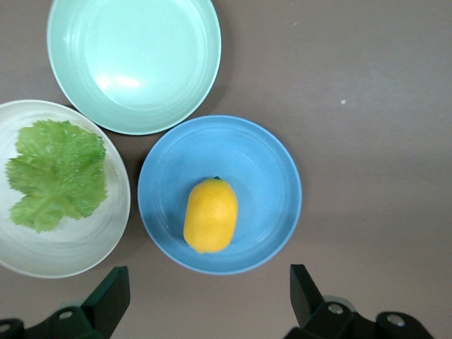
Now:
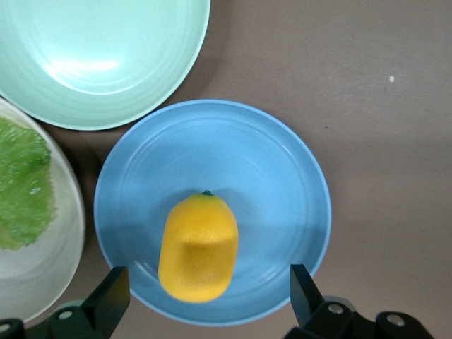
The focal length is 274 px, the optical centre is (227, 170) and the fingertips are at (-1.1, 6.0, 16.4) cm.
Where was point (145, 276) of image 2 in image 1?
[171, 240]
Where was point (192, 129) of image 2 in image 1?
[206, 135]
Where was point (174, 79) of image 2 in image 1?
[196, 101]
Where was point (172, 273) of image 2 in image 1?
[193, 231]
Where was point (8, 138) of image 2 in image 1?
[79, 140]
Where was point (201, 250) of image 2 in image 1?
[213, 215]
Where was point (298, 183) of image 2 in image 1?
[279, 173]
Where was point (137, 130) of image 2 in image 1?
[169, 135]
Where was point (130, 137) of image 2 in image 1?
[164, 140]
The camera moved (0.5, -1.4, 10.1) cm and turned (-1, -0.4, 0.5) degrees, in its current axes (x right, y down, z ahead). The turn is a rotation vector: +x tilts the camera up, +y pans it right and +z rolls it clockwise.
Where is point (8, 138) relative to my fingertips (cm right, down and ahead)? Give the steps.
Same point in image 1: (79, 140)
Lens distortion: small
With the camera's turn undone = (79, 140) rotated by (1, 0.4, -0.5) degrees = (81, 137)
Parallax in x = 81 - 8 = 73 px
Pixels from centre = 81 - 227 = -146 px
Depth = (focal length * move right - pixels from centre * move ahead) / parallax = (274 * 0.5 - (-146) * 10.1) / 73 = (137 - (-1474.6)) / 73 = 1611.6 / 73 = 22.1 cm
Right of the camera: about -17.9 cm
Down from the camera: about -2.6 cm
Offset = (right, down, depth) - fingertips = (-17.9, -2.6, 22.1) - (-1.1, 6.0, 16.4) = (-16.8, -8.6, 5.7) cm
Would closing now pinch that exact spot? no
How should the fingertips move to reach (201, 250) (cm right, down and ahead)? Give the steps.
Same point in image 1: (213, 215)
Lens distortion: small
With the camera's turn undone = (213, 215) rotated by (1, 0.4, -0.5) degrees = (215, 210)
Parallax in y = 210 - 250 = -40 px
Pixels from centre = 210 - 170 = 40 px
Depth = (focal length * move down - pixels from centre * move ahead) / parallax = (274 * (-1.4) - 40 * 10.1) / (-40) = (-383.6 - 404) / (-40) = -787.6 / (-40) = 19.7 cm
Right of the camera = (x - centre x) * depth / focal length = (201 - 227) * 19.7 / 274 = -1.9 cm
Down from the camera = (y - centre y) * depth / focal length = (250 - 170) * 19.7 / 274 = 5.8 cm
Offset = (right, down, depth) - fingertips = (-1.9, 5.8, 19.7) - (-1.1, 6.0, 16.4) = (-0.8, -0.2, 3.3) cm
Would closing now pinch that exact spot? no
